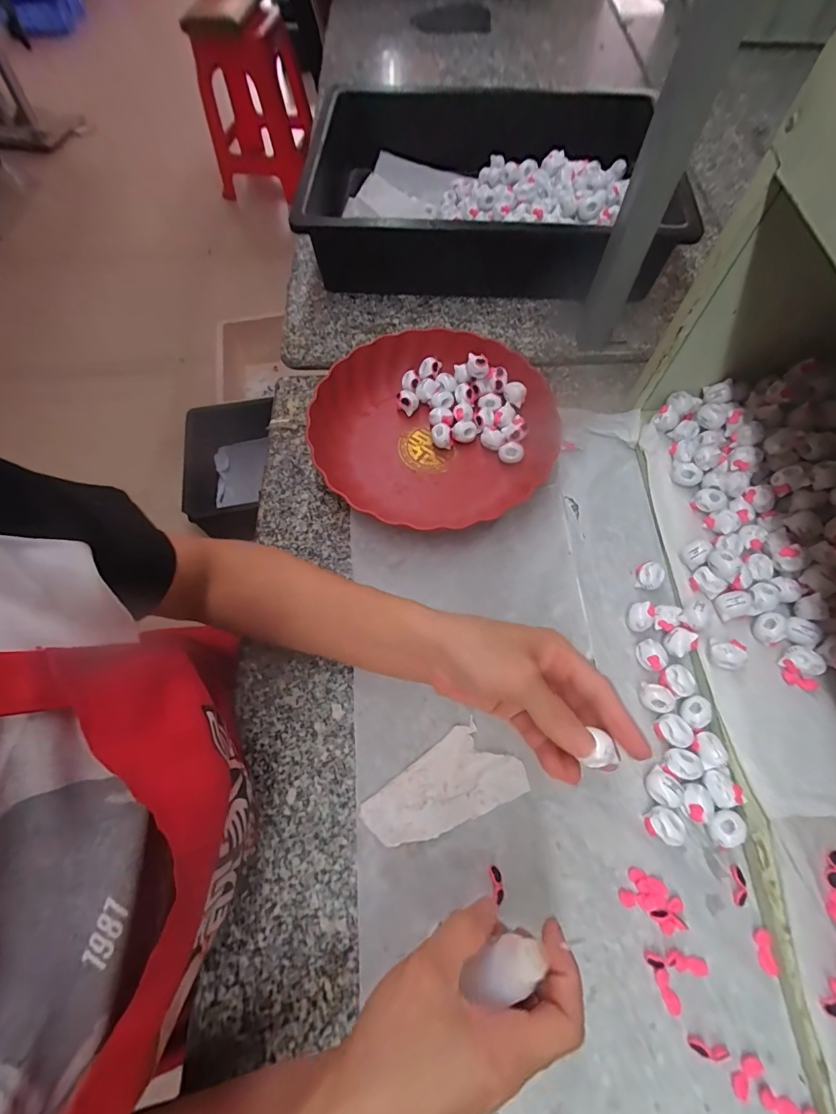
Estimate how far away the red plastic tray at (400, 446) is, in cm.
45.3
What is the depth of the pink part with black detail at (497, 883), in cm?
31.1
